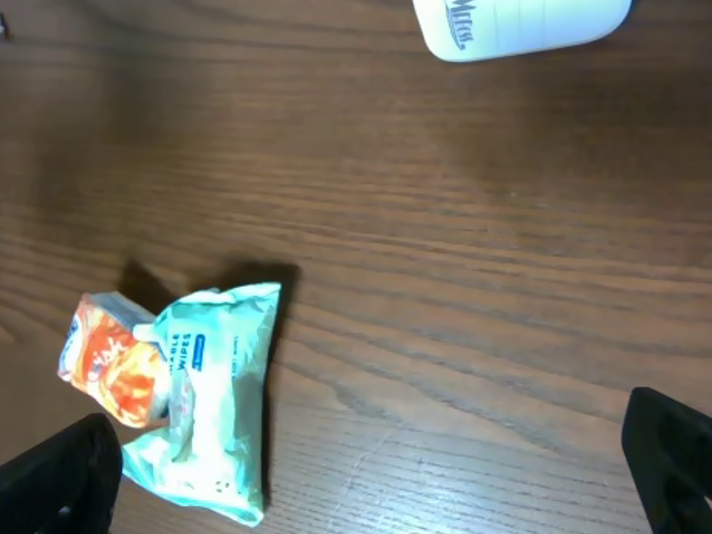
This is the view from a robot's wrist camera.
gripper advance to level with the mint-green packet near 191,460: 110 millimeters
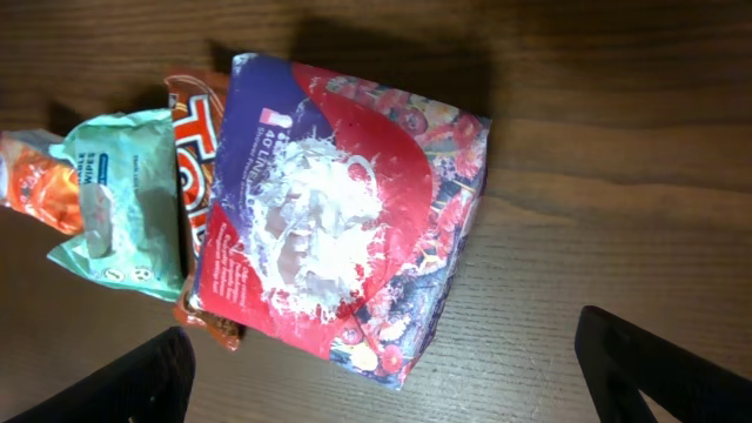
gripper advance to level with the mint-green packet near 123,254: 124 millimeters
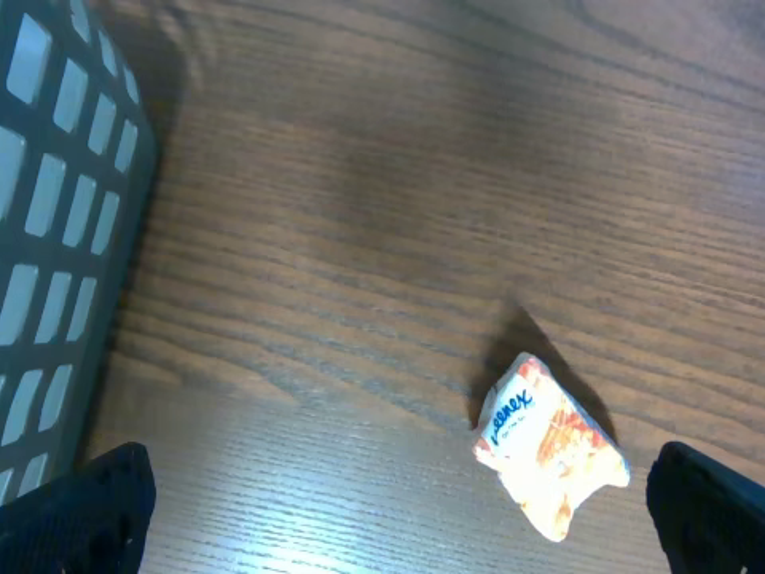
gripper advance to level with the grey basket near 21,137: 82 millimeters
